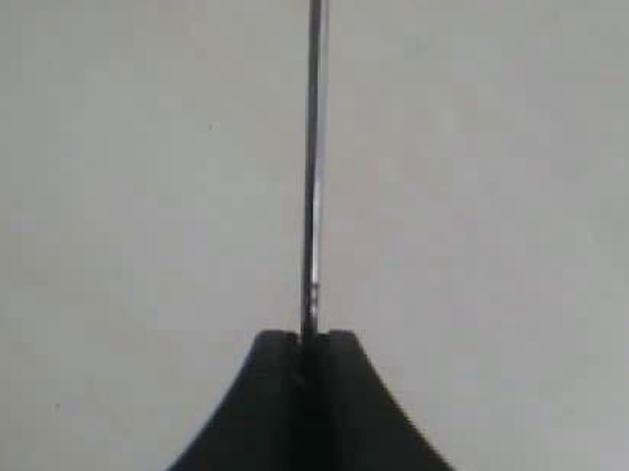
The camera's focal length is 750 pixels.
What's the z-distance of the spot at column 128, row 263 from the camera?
24.3 cm
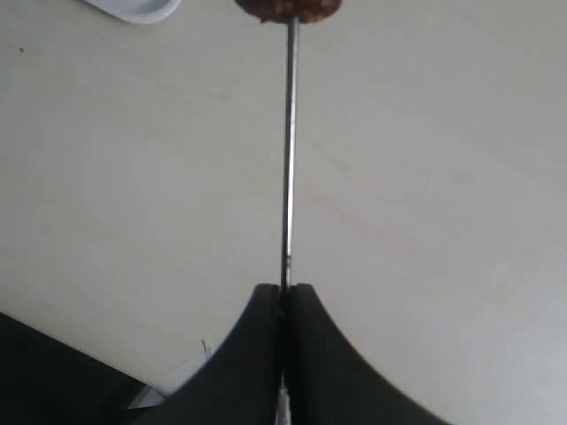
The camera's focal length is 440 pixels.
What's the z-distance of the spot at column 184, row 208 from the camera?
32.0 cm
